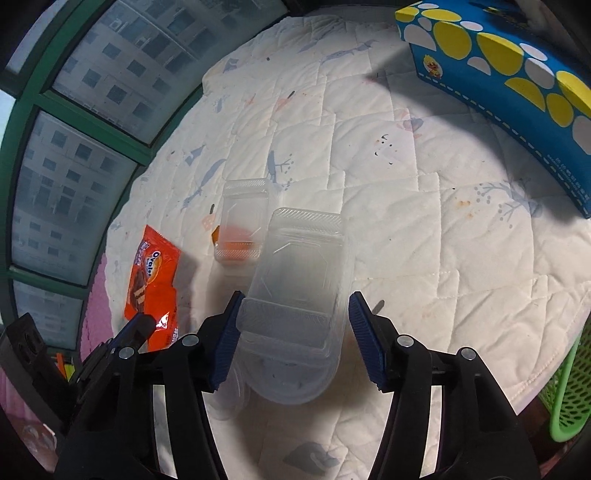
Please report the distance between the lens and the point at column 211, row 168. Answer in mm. 299 mm.
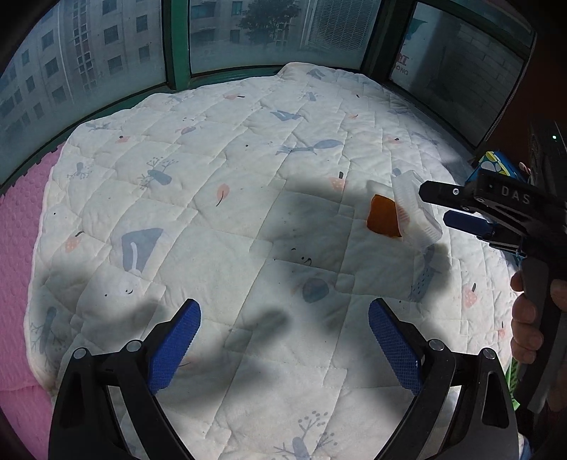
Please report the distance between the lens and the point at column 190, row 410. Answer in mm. 110 mm.
